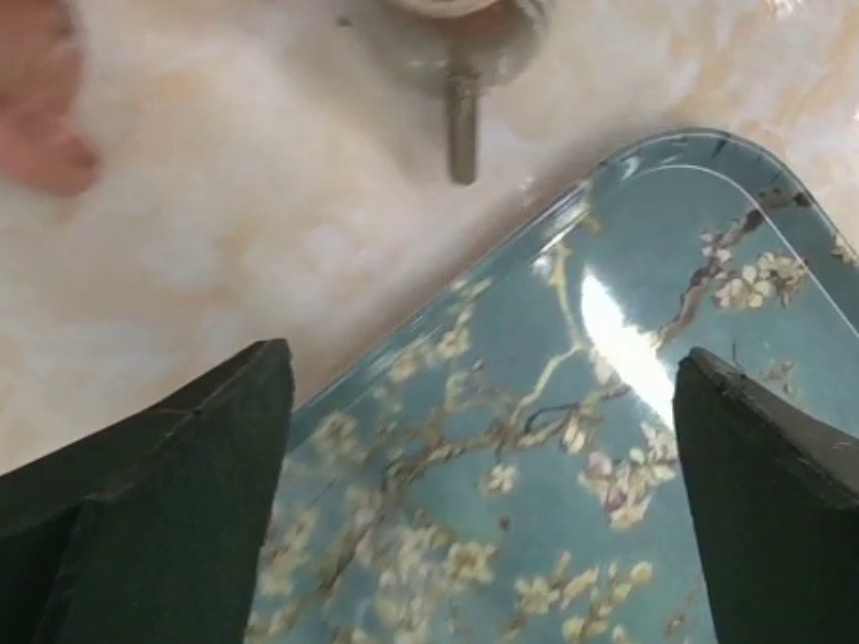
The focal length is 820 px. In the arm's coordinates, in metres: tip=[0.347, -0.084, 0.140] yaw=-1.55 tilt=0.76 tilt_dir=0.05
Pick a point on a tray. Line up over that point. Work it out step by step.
Tray: at (481, 584)
Spot straight below the gripper: (484, 281)
Error right in the image ≈ -0.001 m
Error up in the image ≈ -0.110 m
Image right, in the arm's axes = (cos(yaw), sin(yaw)) = (cos(-1.55), sin(-1.55)) = (0.021, -1.000)
Image up, in the arm's axes = (-sin(yaw), cos(yaw)) = (1.000, 0.021)
Move = error right · image right + error up · image up = -0.001 · (0.021, -1.000) + (-0.110) · (1.000, 0.021) = (-0.110, -0.001) m
Goal = tip + move = (0.347, -0.084) + (-0.110, -0.001) = (0.237, -0.085) m
Distance to move = √((-0.110)² + (-0.001)²) = 0.110 m
Lined up already (within 0.02 m)? 0.110 ≥ 0.02, so no
